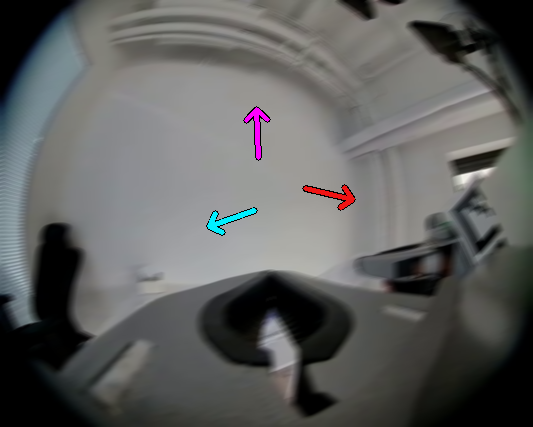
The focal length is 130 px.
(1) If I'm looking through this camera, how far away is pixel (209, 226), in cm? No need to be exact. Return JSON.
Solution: {"answer_cm": 68}
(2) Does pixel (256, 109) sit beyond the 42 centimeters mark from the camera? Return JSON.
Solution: {"answer": true}
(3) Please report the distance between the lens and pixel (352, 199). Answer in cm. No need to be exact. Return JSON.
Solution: {"answer_cm": 129}
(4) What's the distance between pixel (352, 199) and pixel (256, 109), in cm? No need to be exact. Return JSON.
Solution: {"answer_cm": 136}
